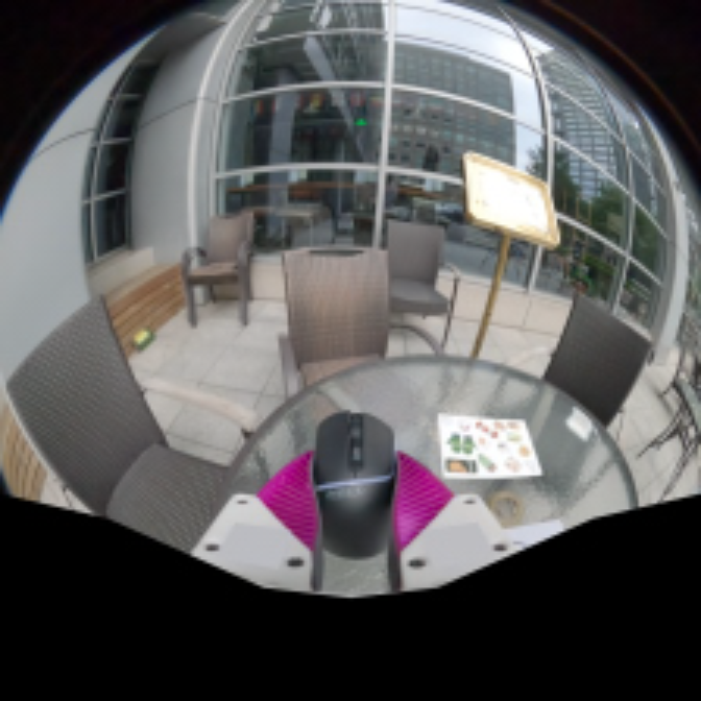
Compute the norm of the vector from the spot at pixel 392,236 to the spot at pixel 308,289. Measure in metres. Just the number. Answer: 1.33
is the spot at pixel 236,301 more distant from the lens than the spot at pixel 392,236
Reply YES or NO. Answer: YES
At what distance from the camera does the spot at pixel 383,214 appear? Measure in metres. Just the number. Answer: 2.49
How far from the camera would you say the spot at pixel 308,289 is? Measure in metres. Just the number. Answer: 1.18
